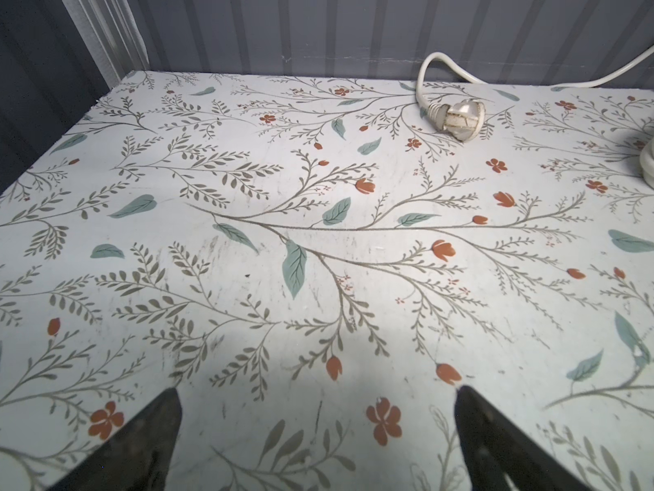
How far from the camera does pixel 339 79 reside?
32.5 centimetres

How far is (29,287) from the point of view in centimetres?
16.0

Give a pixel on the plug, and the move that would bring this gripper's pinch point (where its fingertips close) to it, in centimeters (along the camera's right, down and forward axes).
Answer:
[460,119], offset (11.8, -15.1, 14.5)

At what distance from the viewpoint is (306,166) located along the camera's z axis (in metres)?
0.232

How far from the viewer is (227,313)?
0.155 m

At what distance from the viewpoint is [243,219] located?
0.644 feet

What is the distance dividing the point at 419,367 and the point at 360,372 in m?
0.030

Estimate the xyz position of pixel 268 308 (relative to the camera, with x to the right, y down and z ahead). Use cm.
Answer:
(-3.4, 3.4, 15.8)

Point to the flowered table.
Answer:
(222, 255)

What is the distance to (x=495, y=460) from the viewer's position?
0.074m

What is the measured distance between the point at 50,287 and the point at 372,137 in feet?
0.852

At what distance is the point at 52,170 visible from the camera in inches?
8.71

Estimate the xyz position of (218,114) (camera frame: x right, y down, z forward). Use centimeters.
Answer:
(-11.1, -12.5, 27.7)

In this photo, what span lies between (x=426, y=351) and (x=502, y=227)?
0.357 feet

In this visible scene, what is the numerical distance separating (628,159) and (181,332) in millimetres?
374

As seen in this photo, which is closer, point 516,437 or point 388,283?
point 516,437

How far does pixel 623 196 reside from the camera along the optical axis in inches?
8.70

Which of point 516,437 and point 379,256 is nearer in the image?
point 516,437

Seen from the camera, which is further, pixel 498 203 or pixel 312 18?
pixel 312 18
